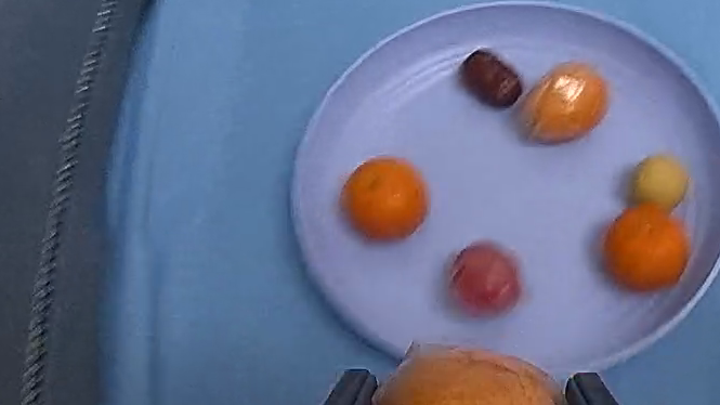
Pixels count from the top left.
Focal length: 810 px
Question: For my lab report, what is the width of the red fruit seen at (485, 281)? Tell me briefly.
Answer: Around 29 millimeters across.

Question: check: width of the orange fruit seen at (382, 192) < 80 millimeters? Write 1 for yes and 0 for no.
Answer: 1

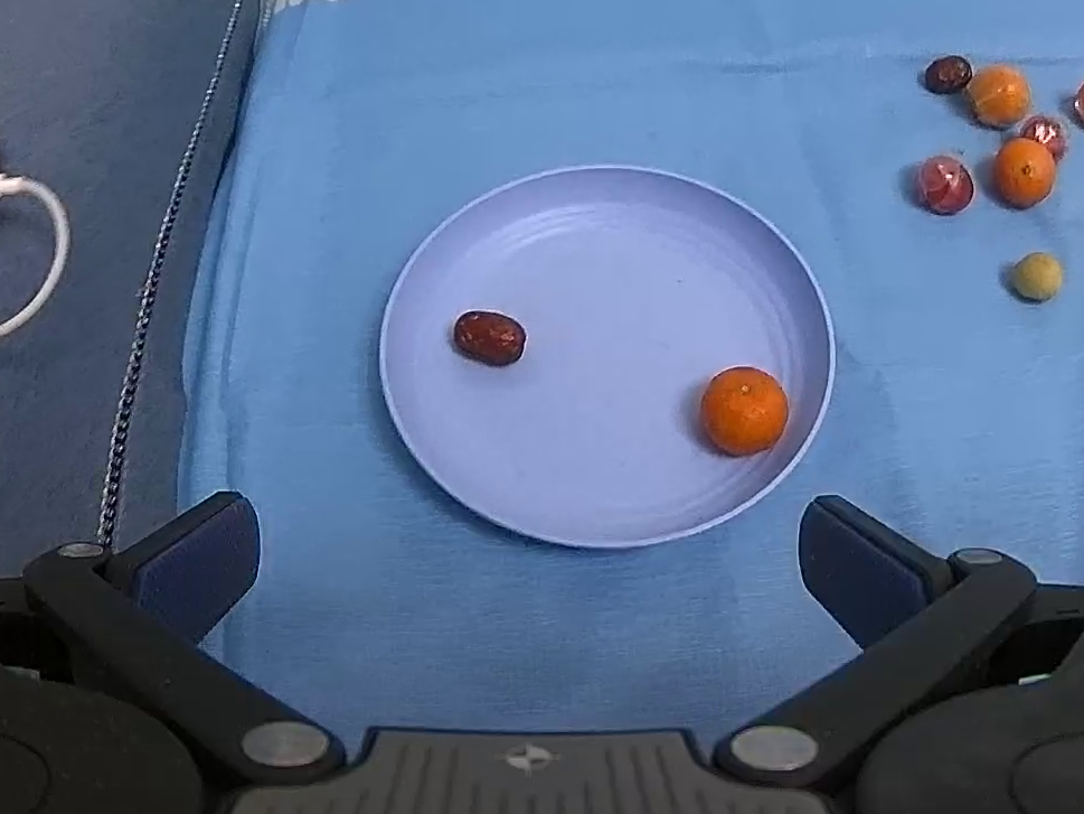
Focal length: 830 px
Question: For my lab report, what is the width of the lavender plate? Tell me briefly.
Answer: Around 197 millimeters across.

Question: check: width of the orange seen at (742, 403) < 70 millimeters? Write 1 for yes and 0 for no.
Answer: 1

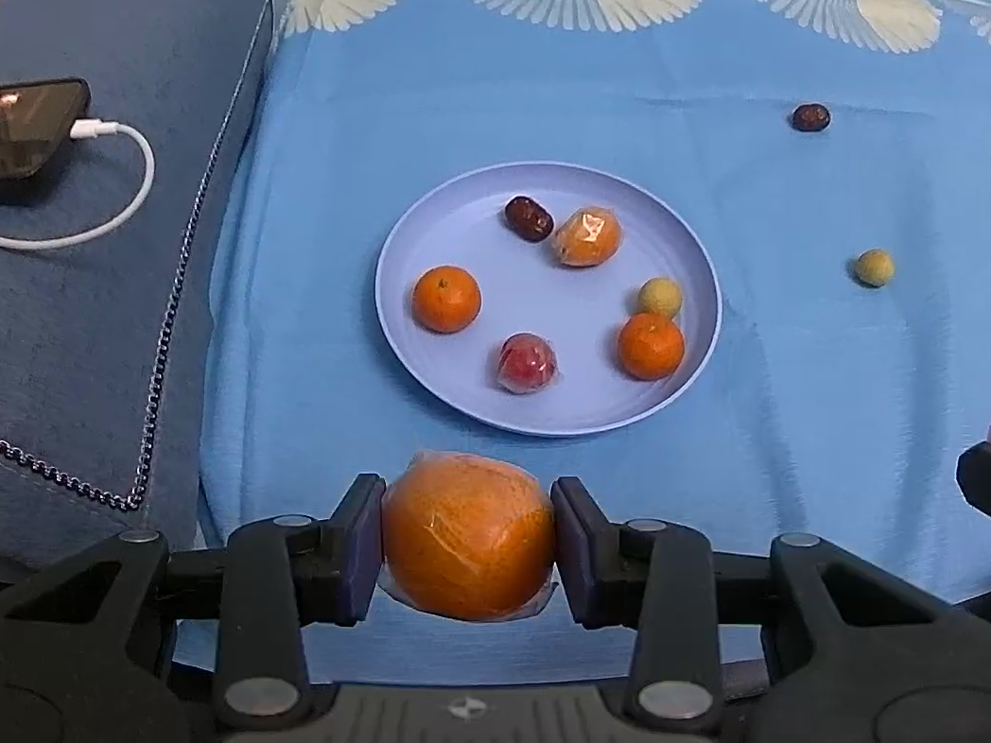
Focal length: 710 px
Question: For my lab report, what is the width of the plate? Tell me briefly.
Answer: Around 198 millimeters across.

